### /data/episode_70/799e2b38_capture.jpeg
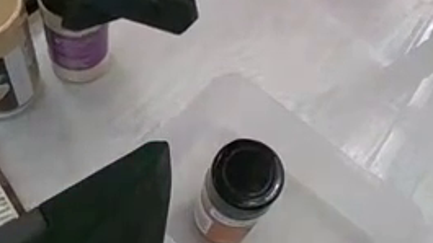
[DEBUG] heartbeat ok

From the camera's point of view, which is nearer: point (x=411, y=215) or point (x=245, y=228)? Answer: point (x=245, y=228)
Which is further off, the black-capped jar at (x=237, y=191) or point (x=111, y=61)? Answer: point (x=111, y=61)
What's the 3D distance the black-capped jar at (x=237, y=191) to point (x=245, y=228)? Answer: roughly 4.9 cm
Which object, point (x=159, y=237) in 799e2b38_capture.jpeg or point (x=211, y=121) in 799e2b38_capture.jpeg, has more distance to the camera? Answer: point (x=211, y=121) in 799e2b38_capture.jpeg
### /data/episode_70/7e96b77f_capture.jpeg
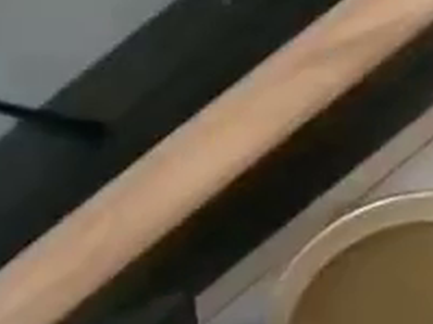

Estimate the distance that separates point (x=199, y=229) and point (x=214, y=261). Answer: roughly 1.3 cm
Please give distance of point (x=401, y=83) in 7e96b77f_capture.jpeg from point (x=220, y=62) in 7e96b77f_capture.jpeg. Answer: roughly 36.5 cm
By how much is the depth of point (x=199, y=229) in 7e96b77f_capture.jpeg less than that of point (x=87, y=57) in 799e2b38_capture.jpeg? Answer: 19.1 cm
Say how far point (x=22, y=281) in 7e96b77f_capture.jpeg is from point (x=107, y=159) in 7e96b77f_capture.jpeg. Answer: roughly 36.3 cm
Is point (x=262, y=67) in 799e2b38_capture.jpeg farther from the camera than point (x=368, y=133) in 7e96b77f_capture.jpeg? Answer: yes
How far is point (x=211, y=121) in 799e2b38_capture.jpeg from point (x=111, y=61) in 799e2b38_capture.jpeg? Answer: roughly 10.0 cm
